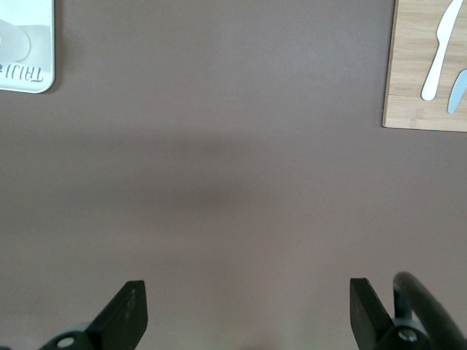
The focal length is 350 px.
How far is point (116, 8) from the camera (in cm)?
56.1
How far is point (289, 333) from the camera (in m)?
0.678
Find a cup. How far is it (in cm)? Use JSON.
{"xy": [4, 40], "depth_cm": 50.3}
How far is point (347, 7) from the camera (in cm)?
56.6
